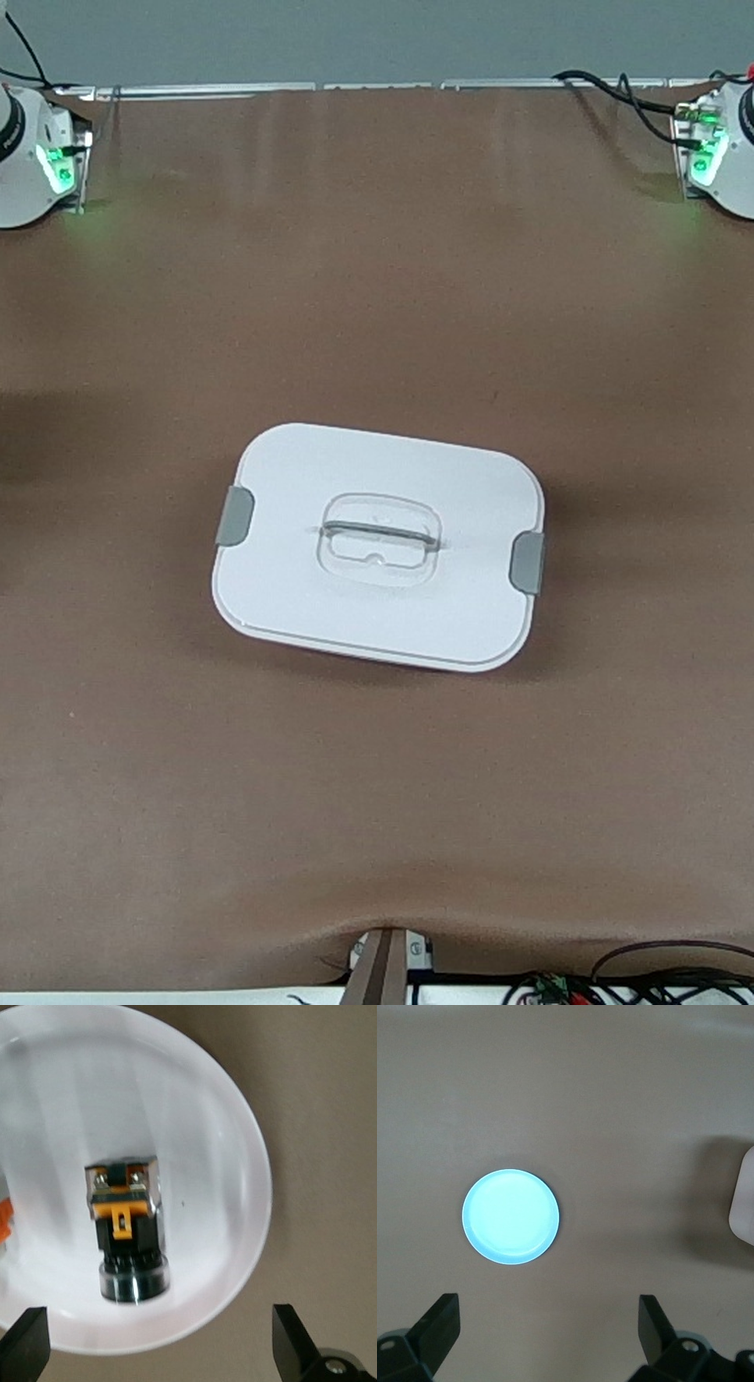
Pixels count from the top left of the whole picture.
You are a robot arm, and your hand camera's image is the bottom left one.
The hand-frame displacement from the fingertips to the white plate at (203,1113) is 2.0 centimeters to the right, 8.6 centimeters up and 3.4 centimeters forward.
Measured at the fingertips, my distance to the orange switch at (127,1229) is 3.9 centimeters.
